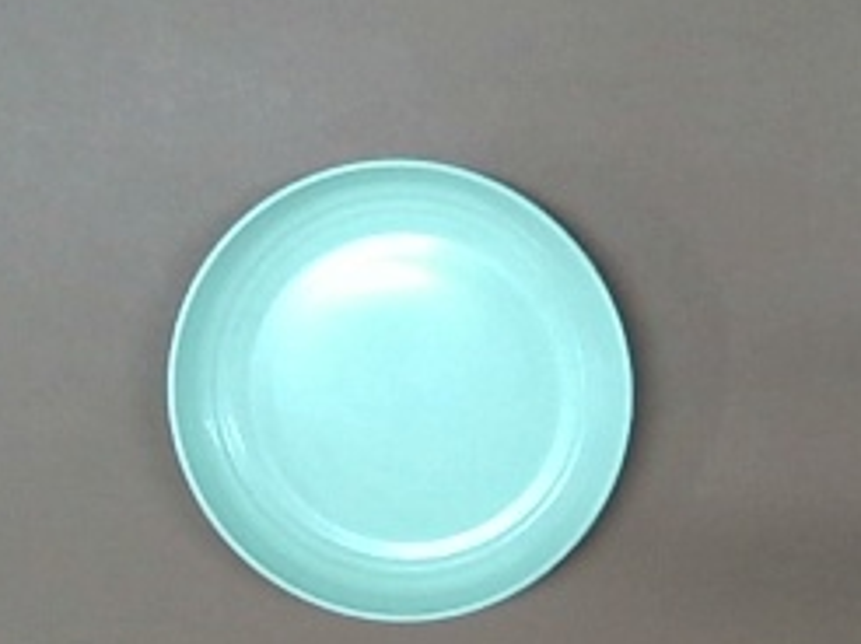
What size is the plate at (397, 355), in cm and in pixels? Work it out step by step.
Physical size ≈ 19.9 cm
Edges: (169, 392), (631, 392)
Size in pixels = 631 − 169 = 462 px
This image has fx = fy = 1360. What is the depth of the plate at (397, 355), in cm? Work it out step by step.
Depth = focal length × physical size / size in pixels = 1360 × 19.9 / 462 = 58.6 cm
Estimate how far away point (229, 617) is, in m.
0.62
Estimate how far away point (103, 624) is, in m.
0.63
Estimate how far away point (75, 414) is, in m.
0.61
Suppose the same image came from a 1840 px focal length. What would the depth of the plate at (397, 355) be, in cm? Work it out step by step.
Depth = focal length × physical size / size in pixels = 1840 × 19.9 / 462 = 79.3 cm
